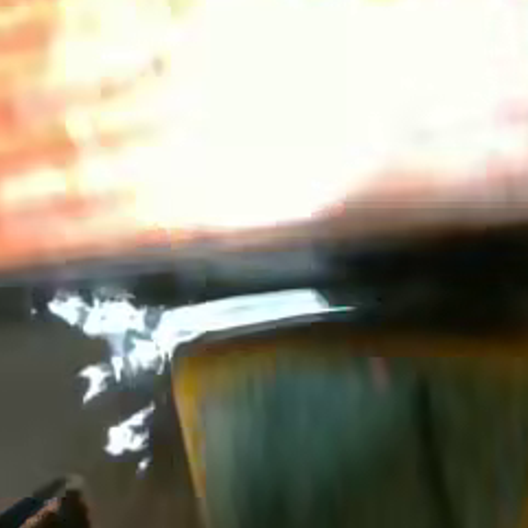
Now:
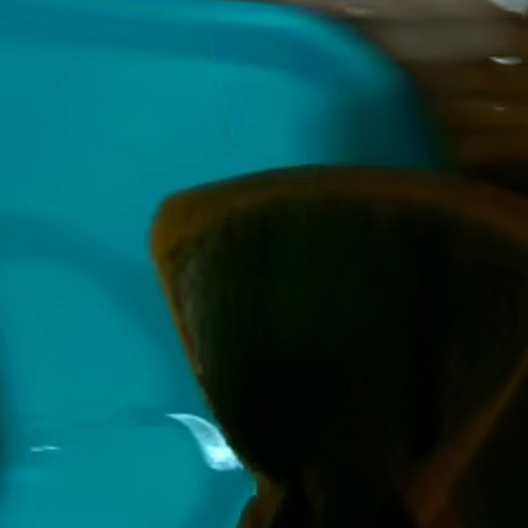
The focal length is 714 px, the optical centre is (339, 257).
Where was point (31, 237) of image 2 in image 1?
out of view
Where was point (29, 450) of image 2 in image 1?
out of view
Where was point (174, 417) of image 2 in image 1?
out of view
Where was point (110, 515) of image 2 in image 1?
out of view
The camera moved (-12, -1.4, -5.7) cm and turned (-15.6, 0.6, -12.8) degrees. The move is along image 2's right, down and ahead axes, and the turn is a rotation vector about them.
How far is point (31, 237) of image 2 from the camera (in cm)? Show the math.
Match in image 1: out of view, so can't triangulate
Depth ≈ 19.7 cm
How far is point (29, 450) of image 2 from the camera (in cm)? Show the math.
Match in image 1: out of view, so can't triangulate
Depth ≈ 21.9 cm
